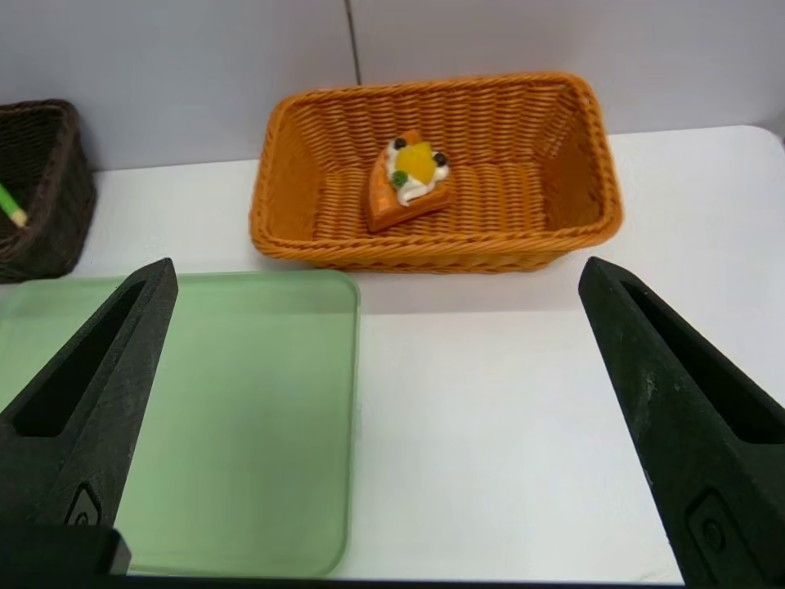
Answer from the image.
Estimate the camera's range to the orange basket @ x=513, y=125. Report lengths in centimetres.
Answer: The orange basket @ x=513, y=125 sits about 51.2 cm away.
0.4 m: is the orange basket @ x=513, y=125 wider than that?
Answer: no
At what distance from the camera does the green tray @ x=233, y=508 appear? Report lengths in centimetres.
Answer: 41.6 cm.
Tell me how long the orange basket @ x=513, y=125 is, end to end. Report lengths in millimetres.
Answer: About 294 mm.
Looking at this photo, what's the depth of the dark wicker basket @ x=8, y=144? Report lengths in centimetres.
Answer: Roughly 59.2 cm from the viewpoint.
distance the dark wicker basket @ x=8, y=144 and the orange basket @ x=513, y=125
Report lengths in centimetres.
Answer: Looks like 54.4 cm.
